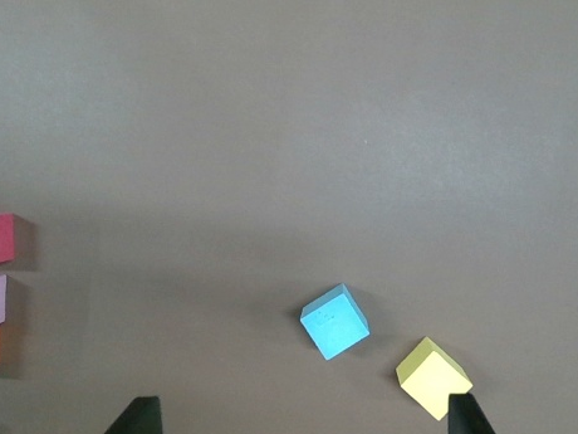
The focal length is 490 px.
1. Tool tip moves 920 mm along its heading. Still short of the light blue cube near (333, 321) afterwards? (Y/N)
N.
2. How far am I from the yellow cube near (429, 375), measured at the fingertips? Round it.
About 17 in straight-line.
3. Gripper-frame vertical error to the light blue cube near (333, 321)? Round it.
It's 4 in down in the gripper's frame.
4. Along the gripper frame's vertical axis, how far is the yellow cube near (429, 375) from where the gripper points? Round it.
You'd move 6 in down.
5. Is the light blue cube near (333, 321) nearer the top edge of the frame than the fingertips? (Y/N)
Y.
